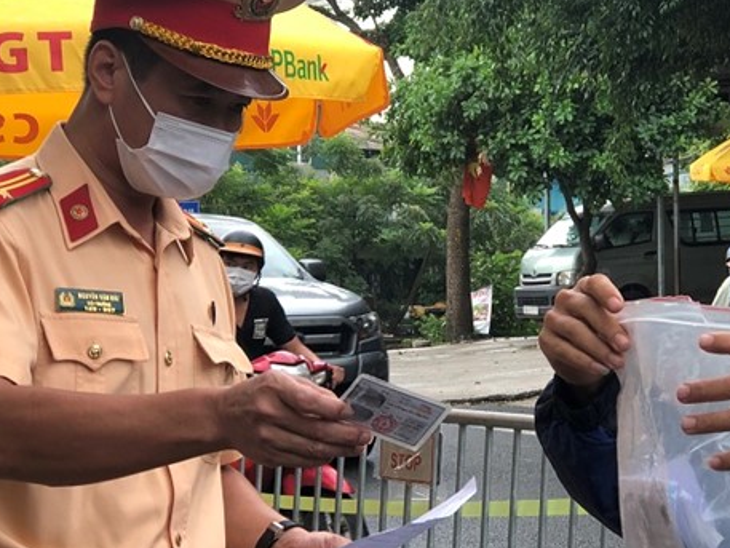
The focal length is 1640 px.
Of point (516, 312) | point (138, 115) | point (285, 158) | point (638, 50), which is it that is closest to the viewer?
point (138, 115)

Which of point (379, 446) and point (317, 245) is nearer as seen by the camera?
point (379, 446)

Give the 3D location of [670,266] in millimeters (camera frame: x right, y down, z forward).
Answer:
(4744, -130, 25298)

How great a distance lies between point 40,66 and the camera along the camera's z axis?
17.8 feet

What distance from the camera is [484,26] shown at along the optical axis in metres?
17.5

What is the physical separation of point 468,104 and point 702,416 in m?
23.5

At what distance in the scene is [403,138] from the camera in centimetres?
2659

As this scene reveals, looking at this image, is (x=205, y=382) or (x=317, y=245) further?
(x=317, y=245)

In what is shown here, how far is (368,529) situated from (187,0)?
3.37 m

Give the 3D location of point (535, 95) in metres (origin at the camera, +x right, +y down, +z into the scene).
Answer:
(2.56, -2.68, 24.54)

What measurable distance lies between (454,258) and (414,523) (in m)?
26.7

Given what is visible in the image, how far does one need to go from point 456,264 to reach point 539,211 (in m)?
16.9

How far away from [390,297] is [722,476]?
3536 cm

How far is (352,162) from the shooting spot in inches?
1484

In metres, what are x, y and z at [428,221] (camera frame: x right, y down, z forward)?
(1.40, -1.15, 35.94)

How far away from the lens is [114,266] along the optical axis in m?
2.65

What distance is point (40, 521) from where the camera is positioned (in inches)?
97.8

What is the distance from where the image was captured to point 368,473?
18.8ft

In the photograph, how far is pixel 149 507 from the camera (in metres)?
2.59

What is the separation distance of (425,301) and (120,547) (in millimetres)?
35197

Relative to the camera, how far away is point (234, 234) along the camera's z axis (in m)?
12.4

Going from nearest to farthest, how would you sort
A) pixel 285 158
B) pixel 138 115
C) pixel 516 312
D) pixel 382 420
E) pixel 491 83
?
pixel 382 420 → pixel 138 115 → pixel 491 83 → pixel 516 312 → pixel 285 158
